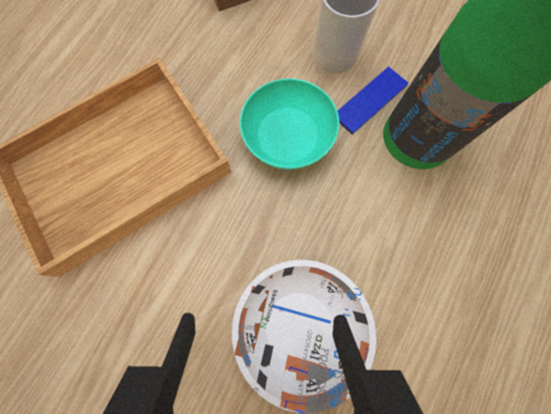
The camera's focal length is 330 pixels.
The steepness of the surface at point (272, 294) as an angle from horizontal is 46 deg.
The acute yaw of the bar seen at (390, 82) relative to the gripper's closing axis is 43 deg.
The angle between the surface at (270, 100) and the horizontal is 53 deg.
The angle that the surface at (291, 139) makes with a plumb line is 90 deg.
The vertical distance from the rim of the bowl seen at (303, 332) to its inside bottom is 28 mm.
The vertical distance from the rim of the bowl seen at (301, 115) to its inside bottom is 22 mm.
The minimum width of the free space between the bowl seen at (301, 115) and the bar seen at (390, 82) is 13 mm.
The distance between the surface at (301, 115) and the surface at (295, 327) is 179 mm.
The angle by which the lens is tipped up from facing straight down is 15 deg.
